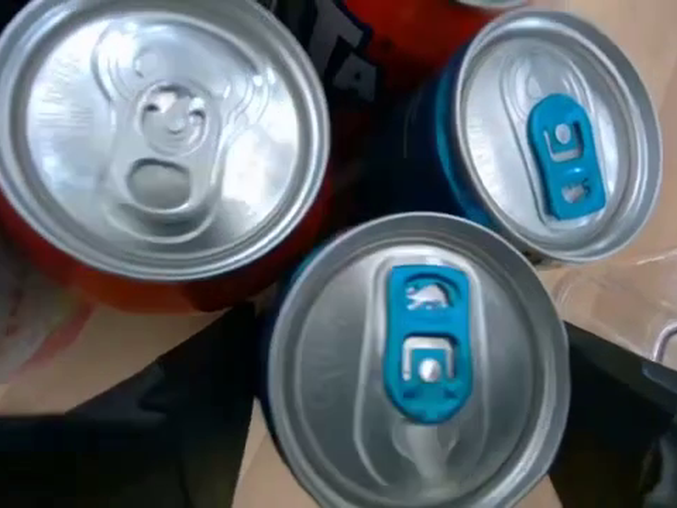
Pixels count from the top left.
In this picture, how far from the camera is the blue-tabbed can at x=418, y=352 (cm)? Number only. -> 7.1
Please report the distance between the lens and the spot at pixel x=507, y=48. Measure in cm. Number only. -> 8.2
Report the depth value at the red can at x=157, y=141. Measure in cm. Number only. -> 7.2
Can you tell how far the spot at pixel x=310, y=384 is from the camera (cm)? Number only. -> 7.0
